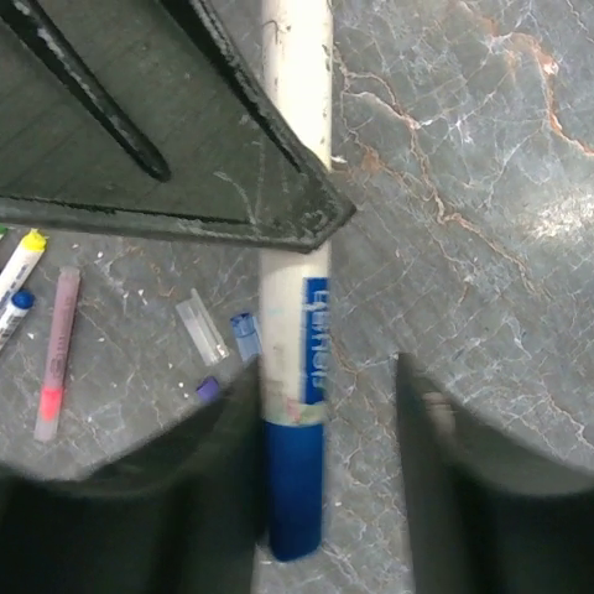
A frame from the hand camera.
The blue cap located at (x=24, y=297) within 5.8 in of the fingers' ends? No
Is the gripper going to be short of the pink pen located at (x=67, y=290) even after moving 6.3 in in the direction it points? No
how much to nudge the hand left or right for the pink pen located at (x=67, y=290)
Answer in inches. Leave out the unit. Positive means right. -6.1
